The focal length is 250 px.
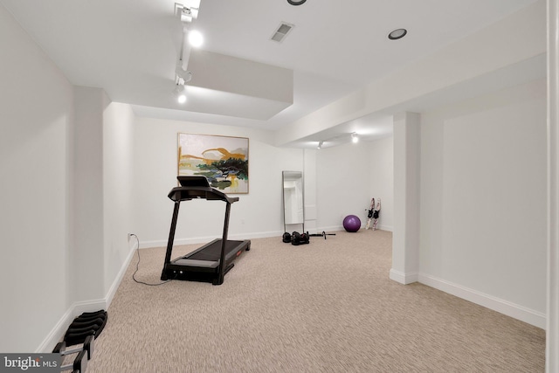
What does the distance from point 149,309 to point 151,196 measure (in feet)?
9.12

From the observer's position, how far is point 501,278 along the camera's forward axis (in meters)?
2.38

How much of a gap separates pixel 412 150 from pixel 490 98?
2.83 feet

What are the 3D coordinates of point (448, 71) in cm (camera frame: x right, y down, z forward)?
(156, -106, 235)

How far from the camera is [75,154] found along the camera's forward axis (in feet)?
7.43

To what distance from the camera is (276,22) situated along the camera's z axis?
2.08 m

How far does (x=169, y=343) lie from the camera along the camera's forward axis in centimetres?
188

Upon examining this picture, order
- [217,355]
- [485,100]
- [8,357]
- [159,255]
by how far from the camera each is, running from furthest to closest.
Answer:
[159,255] → [485,100] → [217,355] → [8,357]

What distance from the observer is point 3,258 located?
4.24 feet

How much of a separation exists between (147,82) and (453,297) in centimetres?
367

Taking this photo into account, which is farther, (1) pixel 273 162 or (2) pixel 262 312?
(1) pixel 273 162

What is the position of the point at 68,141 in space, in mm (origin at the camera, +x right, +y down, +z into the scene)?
(-1764, -380, 2131)

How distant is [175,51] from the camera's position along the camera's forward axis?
1720mm

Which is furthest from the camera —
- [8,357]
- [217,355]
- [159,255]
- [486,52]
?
[159,255]

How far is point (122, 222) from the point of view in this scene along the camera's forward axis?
343 cm

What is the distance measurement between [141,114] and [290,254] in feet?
11.8

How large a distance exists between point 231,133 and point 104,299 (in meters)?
3.73

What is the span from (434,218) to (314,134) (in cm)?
234

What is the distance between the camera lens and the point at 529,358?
170 cm

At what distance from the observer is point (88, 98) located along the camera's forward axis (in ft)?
7.61

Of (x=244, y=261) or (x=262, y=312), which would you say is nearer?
(x=262, y=312)

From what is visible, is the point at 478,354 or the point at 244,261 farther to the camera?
the point at 244,261

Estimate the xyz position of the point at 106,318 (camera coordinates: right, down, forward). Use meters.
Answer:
(-1.50, 1.15, 2.22)
